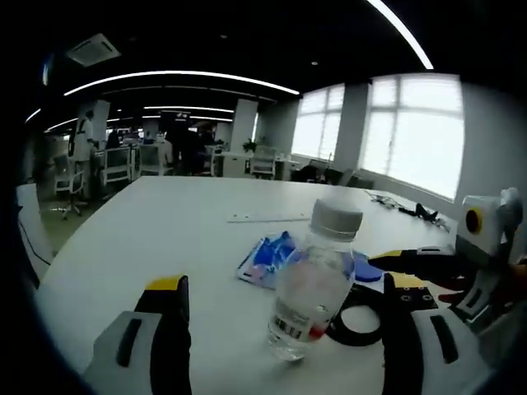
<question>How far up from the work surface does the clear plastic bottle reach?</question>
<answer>about 17.9 cm</answer>
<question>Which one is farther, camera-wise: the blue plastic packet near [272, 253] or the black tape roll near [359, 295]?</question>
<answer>the blue plastic packet</answer>
